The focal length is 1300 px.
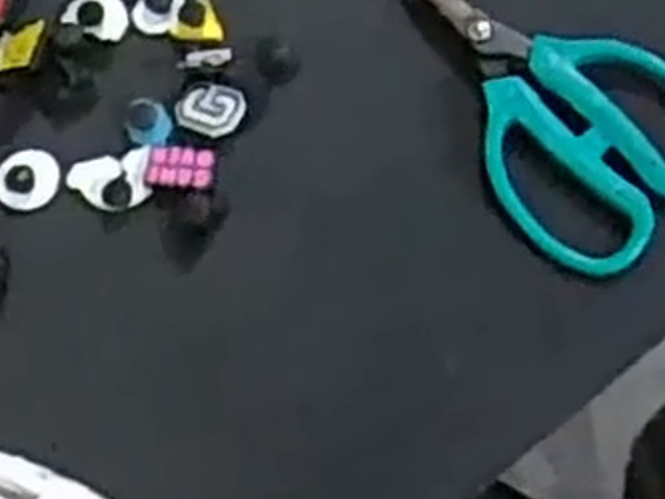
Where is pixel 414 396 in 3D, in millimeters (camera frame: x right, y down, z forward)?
(29, 50, 452)

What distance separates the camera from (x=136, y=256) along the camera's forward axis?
49.1 centimetres

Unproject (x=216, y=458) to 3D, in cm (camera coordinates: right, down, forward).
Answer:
(-3.8, 7.0, 45.0)

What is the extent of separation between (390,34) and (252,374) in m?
0.142

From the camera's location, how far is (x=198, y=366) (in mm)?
467

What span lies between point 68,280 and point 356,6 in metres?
0.152

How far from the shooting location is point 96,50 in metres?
0.526

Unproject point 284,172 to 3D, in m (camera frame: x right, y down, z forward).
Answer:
(-0.017, -0.029, 0.489)

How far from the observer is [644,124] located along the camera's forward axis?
47.3 centimetres

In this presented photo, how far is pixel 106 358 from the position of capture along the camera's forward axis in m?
0.476

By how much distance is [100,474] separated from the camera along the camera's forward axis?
0.457 metres

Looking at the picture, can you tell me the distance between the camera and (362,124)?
0.489 metres

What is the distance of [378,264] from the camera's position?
469mm

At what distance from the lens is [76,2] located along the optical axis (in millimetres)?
531
